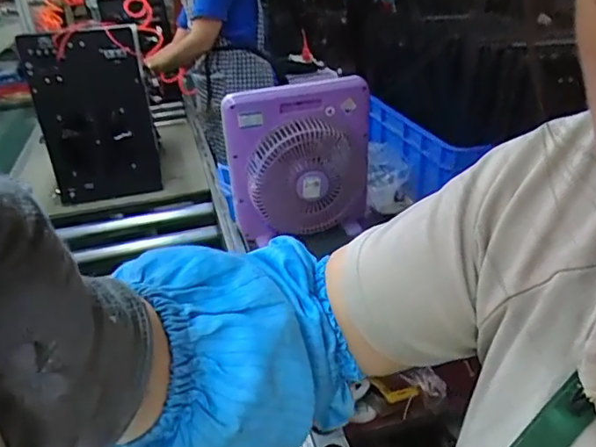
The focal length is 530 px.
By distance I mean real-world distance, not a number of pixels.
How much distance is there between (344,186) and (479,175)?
93.3cm

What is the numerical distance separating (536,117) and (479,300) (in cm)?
104.0

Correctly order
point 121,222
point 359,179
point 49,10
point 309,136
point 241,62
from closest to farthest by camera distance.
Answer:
1. point 309,136
2. point 359,179
3. point 121,222
4. point 241,62
5. point 49,10

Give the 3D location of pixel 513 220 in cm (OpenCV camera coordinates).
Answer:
(9.6, -0.1, 23.6)

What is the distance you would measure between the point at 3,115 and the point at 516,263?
2264mm

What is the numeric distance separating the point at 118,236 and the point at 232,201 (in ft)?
1.152

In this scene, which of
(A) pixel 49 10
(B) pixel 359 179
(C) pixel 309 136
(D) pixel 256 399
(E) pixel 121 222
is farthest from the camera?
(A) pixel 49 10

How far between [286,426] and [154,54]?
1.737m

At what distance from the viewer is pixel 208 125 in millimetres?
1909

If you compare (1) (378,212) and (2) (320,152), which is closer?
(2) (320,152)

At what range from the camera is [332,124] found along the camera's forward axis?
1.123 metres

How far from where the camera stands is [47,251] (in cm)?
12.8

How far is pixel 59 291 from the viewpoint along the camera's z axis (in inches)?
5.24

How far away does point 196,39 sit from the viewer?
70.04 inches

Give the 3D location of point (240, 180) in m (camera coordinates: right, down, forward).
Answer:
(-0.124, -0.093, 1.149)

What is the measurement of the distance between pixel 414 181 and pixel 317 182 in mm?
286

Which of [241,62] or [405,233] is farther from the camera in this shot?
[241,62]

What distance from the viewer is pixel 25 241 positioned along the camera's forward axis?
12.1 centimetres

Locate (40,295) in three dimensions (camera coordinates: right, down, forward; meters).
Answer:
(-0.062, 0.017, 0.128)

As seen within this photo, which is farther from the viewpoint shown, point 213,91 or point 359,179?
point 213,91

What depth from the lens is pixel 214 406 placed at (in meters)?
0.215

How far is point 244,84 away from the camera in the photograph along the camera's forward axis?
6.435 feet

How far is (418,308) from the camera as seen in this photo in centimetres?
26.8
